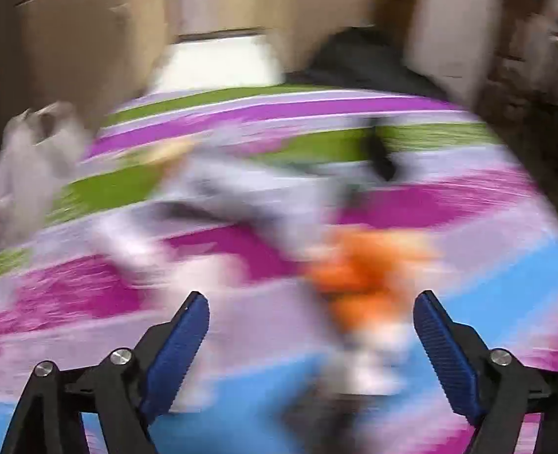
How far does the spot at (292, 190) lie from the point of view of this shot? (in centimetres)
22.5 cm
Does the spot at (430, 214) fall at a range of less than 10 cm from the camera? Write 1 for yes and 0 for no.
0
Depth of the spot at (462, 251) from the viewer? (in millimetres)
227 mm
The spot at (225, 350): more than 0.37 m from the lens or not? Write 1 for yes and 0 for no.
0
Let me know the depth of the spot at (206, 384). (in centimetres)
16.4 cm
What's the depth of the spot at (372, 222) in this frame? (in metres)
0.250 m
